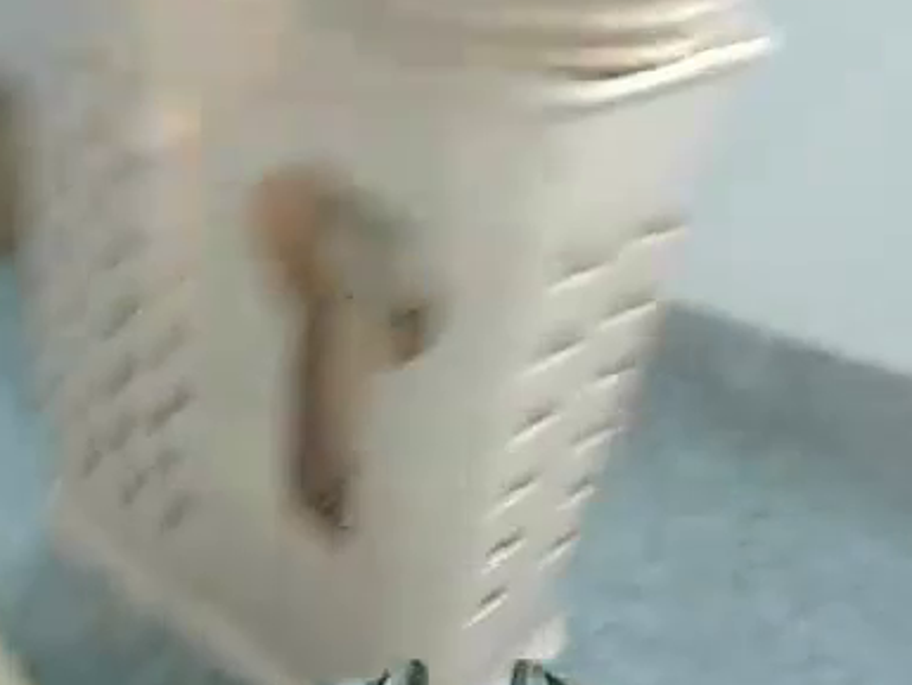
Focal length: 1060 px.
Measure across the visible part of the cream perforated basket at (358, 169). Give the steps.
Actual span ≈ 14.3 cm
Opposite edges: (39, 338), (650, 338)
Apparent span = 650 − 39 = 611 px
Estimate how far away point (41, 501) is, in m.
0.306
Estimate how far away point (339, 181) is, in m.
0.176
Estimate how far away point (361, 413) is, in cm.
19.8
